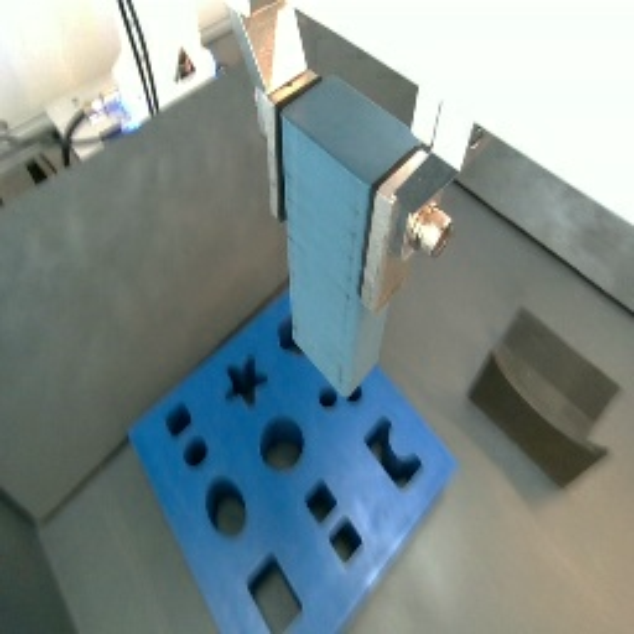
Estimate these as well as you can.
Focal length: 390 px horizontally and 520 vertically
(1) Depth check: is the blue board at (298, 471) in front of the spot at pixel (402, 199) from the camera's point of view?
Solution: no
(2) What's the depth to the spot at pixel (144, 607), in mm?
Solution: 352 millimeters from the camera.
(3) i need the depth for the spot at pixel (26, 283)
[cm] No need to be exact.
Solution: Estimated at 36 centimeters.
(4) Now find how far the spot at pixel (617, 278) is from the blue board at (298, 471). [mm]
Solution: Estimated: 464 millimeters.
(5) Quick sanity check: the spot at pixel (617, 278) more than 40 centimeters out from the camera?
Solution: yes
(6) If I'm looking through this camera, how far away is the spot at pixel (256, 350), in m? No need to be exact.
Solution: The camera is 0.42 meters from the spot at pixel (256, 350).
